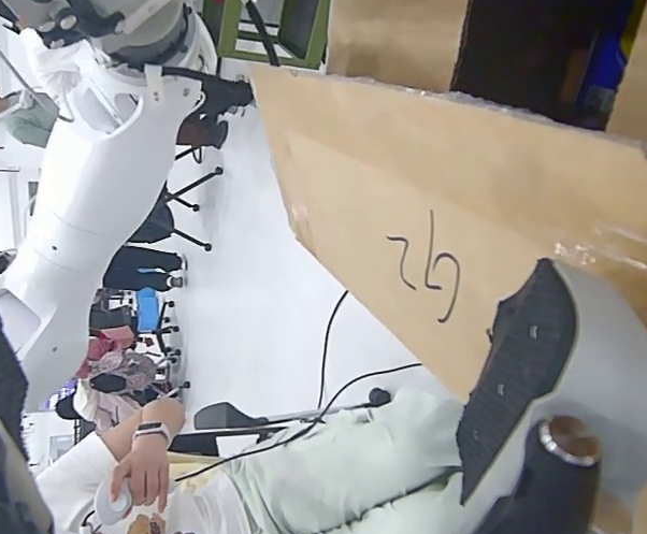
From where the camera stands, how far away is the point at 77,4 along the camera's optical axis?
9.16 inches

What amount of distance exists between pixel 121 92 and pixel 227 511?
2.514 ft

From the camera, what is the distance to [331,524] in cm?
84.5

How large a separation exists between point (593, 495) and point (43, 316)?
1.535 ft

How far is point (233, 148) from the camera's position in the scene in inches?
119.27

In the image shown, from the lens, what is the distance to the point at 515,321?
0.312 ft

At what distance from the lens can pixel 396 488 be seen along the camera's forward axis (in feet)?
2.528

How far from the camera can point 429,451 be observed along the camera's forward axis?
0.750m

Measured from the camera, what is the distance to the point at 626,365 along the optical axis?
8.0 centimetres

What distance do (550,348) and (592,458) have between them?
18 mm

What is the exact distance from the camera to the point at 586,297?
8.8 cm

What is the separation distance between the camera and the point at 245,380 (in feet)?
8.950

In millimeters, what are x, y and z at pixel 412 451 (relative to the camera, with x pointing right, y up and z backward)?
(123, -268, -757)

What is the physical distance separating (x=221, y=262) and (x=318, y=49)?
67.58 inches

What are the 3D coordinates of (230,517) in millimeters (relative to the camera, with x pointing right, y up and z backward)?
(-167, -436, -873)

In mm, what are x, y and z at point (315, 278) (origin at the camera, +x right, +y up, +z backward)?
(-52, -45, -2042)

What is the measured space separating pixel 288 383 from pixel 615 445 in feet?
7.276
